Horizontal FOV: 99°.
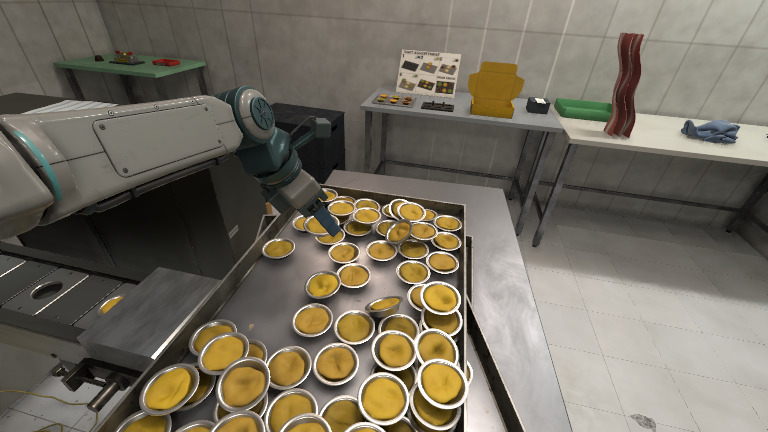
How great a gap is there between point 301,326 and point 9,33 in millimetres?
3323

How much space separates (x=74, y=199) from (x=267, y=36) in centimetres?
285.1

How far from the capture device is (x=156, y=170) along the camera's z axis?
28.5 centimetres

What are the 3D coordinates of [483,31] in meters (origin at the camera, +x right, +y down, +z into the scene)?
(0.682, -1.264, 2.272)

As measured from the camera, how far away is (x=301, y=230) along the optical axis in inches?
27.91

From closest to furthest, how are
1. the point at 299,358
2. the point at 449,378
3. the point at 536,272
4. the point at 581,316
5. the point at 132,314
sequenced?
the point at 449,378
the point at 299,358
the point at 132,314
the point at 581,316
the point at 536,272

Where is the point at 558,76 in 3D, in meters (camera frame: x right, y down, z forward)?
(1.220, -0.975, 2.318)

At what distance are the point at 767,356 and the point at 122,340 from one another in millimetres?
2664

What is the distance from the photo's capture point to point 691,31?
203.4 centimetres

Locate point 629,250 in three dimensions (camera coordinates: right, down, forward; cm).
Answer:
(172.4, 24.2, 232.9)

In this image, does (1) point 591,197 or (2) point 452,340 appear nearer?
(2) point 452,340

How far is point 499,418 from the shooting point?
46.2 centimetres

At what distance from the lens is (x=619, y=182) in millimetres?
2616

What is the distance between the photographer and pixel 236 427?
0.374m

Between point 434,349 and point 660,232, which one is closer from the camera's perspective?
point 434,349

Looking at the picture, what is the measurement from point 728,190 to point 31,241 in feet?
14.713

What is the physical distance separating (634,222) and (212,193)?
2979 millimetres

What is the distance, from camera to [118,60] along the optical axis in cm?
259.4

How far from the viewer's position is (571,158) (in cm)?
192.5

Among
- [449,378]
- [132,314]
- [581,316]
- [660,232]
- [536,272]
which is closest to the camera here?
[449,378]

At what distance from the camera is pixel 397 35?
2401 mm

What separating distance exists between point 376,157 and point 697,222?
265.5cm

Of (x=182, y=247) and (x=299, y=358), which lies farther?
(x=182, y=247)
